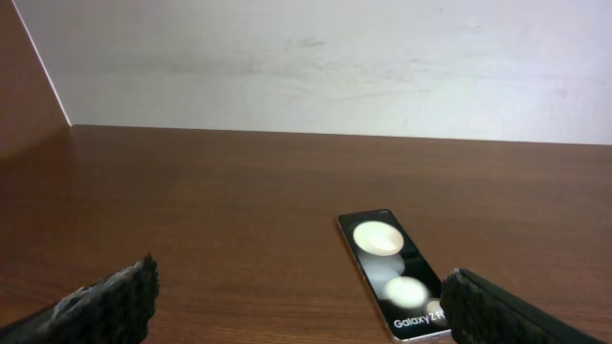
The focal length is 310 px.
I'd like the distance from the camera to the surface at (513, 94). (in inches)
The distance from the camera to the surface at (513, 94) is 22 in.
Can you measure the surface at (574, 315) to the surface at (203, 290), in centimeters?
A string stretched from the surface at (574, 315) to the surface at (203, 290) would measure 34 cm.
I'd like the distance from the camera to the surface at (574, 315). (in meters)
From the viewpoint of this photo, the surface at (574, 315) is 0.27 m away.
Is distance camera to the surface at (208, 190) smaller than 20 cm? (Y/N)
N
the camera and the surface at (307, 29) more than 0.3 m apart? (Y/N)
Y
